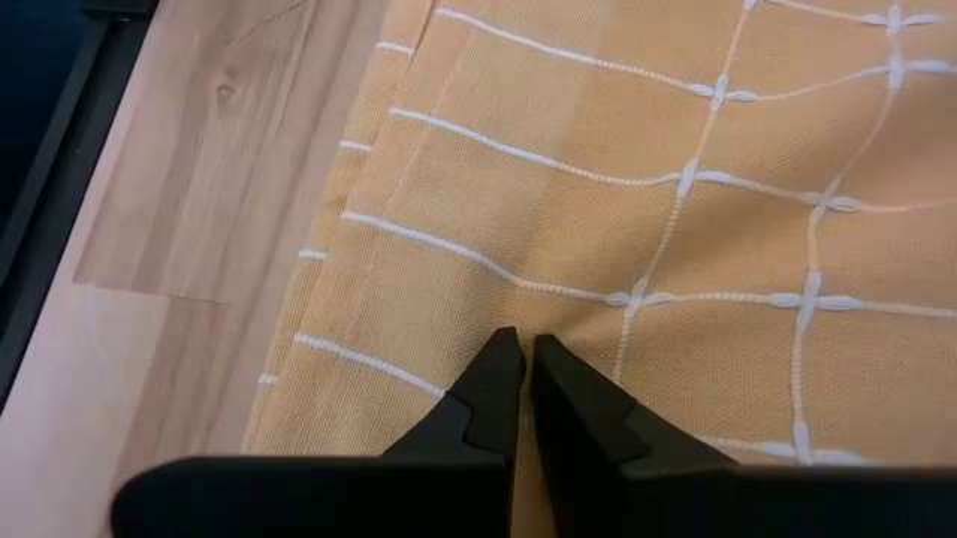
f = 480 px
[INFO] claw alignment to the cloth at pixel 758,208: 2 inches right and 1 inch up.
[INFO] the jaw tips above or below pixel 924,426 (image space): Above.
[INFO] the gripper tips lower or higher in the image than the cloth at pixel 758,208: Lower.
